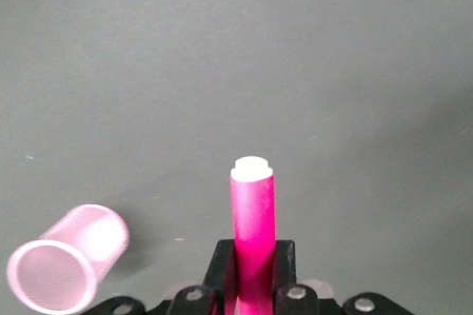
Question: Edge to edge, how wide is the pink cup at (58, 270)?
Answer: 8.6 centimetres.

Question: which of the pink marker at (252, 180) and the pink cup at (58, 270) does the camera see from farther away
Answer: The pink cup.

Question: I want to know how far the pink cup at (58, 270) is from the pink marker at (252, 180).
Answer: 45.3 centimetres.

